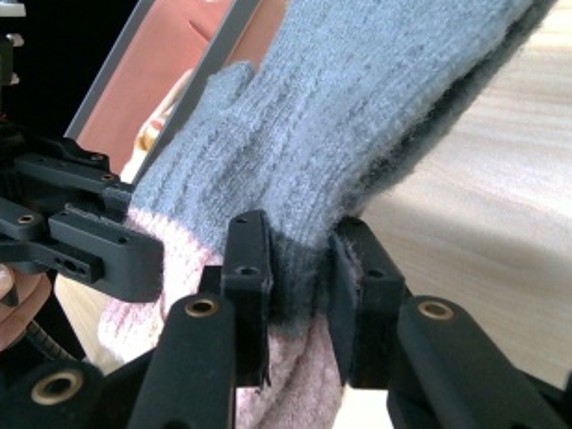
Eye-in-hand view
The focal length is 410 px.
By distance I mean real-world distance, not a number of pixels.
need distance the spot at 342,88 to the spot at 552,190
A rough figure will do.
approx. 14cm
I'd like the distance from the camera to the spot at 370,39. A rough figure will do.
approx. 10cm
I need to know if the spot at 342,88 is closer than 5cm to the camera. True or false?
false
